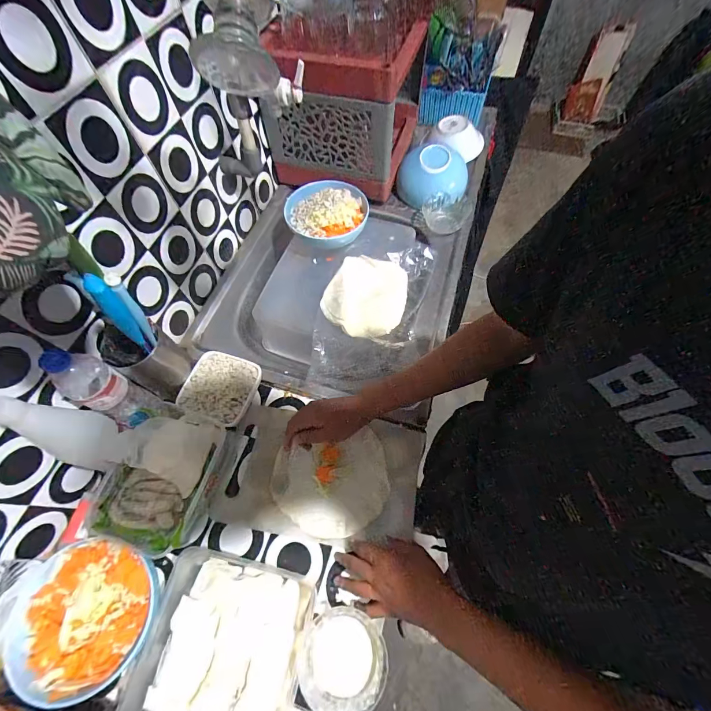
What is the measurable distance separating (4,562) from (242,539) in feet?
1.020

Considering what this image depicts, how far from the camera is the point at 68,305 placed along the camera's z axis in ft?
1.486

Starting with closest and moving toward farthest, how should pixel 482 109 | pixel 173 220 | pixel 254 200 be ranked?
pixel 173 220, pixel 254 200, pixel 482 109

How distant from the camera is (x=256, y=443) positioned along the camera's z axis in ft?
1.964

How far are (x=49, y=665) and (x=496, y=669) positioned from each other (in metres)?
0.531

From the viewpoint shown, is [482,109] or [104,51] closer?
[104,51]

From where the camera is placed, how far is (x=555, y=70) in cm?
204.2

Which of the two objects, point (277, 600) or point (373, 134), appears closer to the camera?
point (277, 600)

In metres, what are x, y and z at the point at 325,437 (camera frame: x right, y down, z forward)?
(-0.045, 0.125, 0.509)

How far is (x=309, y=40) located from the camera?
0.606m

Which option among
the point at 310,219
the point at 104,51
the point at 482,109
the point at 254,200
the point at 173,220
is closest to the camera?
the point at 104,51

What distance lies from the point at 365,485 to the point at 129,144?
61.9 centimetres

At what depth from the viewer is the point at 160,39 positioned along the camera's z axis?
487 mm

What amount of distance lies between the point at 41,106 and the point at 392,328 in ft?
1.810

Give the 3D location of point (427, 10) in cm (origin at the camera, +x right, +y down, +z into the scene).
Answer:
(16.8, -80.9, 78.4)

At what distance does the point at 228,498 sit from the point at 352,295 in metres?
0.429

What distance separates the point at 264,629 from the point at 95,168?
0.650 metres

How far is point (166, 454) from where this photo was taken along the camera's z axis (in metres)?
0.463

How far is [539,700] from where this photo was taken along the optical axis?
12.19 inches

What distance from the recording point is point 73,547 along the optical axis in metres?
0.462

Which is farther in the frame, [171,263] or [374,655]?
[171,263]

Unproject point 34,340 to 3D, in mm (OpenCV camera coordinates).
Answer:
(-404, -19, 422)

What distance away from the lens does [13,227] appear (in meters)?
0.224
